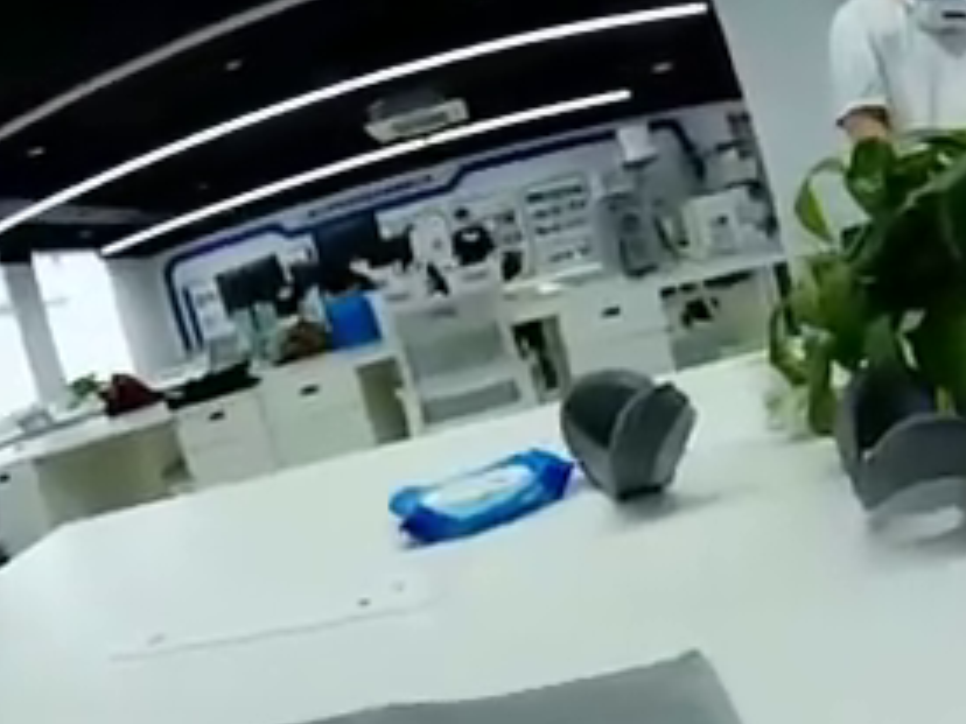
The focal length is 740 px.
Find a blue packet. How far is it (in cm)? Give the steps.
Location: (516, 487)
Endpoints: (401, 522), (572, 470)
Span in the image = √((572 - 401)² + (522 - 470)²) = 179 px
Real span ≈ 17.6 cm
Distance from the camera = focal length × real span / span in the image = 740 × 17.6 / 179 = 72.8 cm
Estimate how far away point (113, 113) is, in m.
4.729
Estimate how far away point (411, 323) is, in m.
2.949
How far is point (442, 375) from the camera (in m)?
2.907
